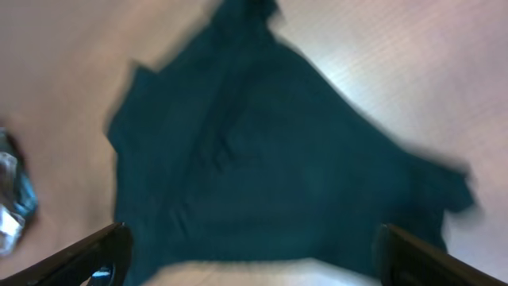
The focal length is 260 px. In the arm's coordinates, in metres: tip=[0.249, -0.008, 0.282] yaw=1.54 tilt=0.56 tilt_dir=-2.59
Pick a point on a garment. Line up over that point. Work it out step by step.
Garment: pixel (263, 178)
Where the gripper would land: (319, 172)
Gap right in the picture ≈ -0.086 m
Gap up in the picture ≈ -0.013 m
Picture right, in the arm's axes = (cos(yaw), sin(yaw)) = (cos(1.54), sin(1.54)) = (0.031, 1.000)
Picture up, in the arm's axes = (-sin(yaw), cos(yaw)) = (-1.000, 0.031)
Move = gap right × picture right + gap up × picture up = -0.086 × (0.031, 1.000) + (-0.013) × (-1.000, 0.031) = (0.010, -0.086) m
Target = tip + move = (0.249, -0.008) + (0.010, -0.086) = (0.259, -0.094) m
Distance to move = √(0.010² + (-0.086)²) = 0.087 m
Lined up already (within 0.02 m)? 0.087 ≥ 0.02, so no
